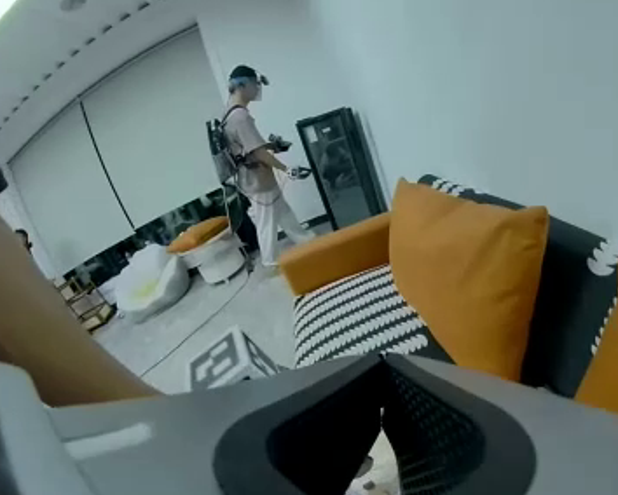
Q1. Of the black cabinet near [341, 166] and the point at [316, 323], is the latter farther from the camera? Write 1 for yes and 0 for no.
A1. 0

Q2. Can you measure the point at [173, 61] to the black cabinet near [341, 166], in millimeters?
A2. 2525 mm.

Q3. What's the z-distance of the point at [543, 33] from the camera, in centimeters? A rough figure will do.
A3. 22 cm.

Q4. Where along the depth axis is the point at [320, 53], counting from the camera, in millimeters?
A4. 2347 mm.

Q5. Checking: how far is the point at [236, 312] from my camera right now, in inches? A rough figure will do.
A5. 84 in.

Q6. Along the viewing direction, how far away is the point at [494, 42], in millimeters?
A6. 336 mm.

